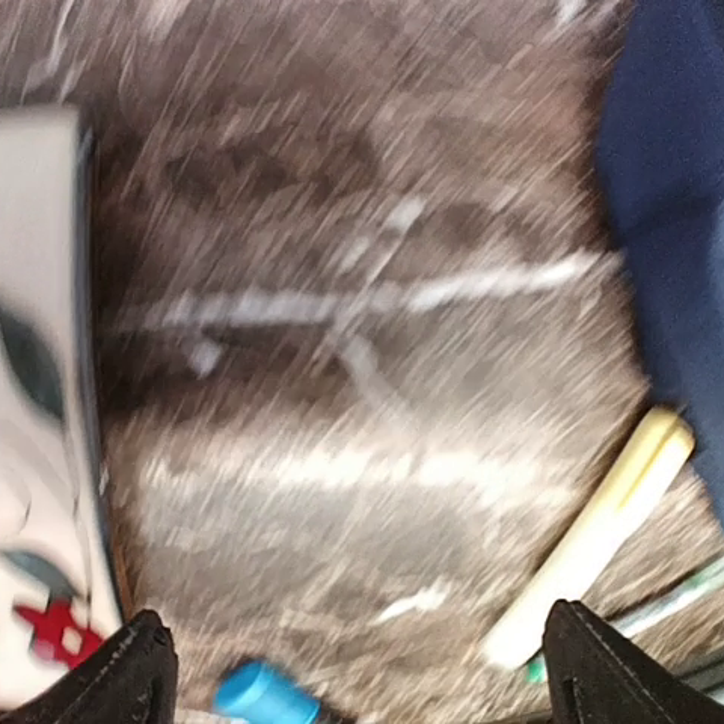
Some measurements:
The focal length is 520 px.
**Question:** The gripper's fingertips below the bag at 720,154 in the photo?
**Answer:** Yes

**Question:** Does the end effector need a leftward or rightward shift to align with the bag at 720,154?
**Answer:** Right

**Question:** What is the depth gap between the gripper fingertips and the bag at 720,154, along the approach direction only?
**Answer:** 56 mm

